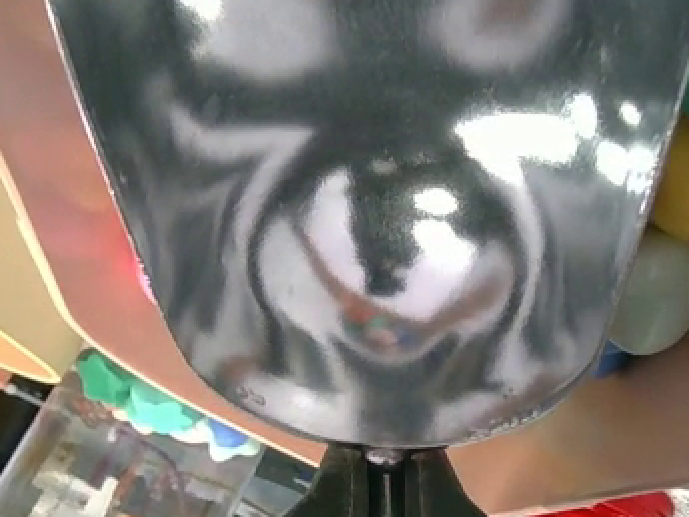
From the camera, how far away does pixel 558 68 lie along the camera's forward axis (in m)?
0.076

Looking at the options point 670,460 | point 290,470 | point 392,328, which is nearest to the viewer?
point 392,328

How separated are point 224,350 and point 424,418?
29 millimetres

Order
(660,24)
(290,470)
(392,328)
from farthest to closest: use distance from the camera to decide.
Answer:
1. (290,470)
2. (392,328)
3. (660,24)

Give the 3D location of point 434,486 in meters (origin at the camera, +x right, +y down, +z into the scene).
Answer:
(0.013, 0.032, 0.107)

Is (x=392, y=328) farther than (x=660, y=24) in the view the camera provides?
Yes

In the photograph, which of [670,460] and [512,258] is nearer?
[512,258]

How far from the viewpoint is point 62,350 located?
0.779 ft

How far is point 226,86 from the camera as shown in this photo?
0.081 meters

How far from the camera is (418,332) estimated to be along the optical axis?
9.7cm

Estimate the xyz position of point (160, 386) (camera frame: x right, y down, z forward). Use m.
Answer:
(-0.038, 0.027, 0.165)

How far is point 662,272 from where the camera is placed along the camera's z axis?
0.117 meters

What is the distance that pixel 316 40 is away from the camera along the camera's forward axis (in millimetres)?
77

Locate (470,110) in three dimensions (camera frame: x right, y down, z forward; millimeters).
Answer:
(13, -15, 80)

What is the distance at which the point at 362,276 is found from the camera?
0.304 feet

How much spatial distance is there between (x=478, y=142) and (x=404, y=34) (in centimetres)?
1.3

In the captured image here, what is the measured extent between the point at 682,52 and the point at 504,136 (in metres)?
0.018

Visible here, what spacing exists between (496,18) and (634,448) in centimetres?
9.3

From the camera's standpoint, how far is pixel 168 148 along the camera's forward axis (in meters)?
0.086

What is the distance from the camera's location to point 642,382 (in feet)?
0.467

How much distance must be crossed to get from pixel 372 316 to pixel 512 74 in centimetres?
3.4

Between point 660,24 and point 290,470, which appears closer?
point 660,24
